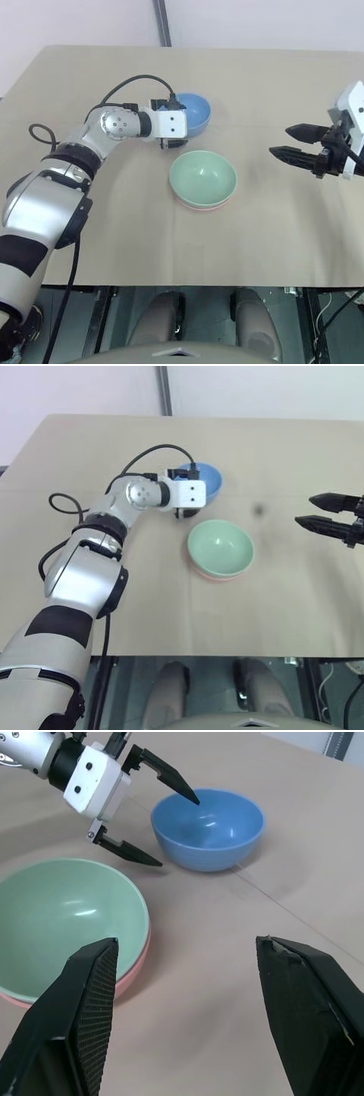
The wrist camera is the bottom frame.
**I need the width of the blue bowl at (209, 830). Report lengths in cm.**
12.5

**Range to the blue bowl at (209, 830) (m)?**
0.394

